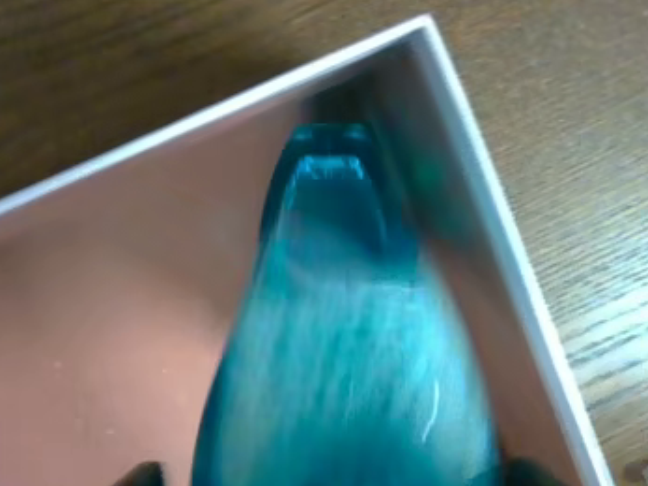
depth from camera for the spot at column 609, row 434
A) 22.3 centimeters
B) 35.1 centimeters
A
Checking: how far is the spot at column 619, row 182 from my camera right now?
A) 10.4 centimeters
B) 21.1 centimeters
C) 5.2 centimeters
B
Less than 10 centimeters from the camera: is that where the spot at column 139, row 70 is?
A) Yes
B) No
B
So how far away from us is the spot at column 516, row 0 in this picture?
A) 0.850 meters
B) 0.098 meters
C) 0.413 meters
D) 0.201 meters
D
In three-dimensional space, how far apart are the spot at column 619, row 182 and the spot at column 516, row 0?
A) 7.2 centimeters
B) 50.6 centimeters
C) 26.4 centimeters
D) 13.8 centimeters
A
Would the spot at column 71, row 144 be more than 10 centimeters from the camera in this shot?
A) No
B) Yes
B
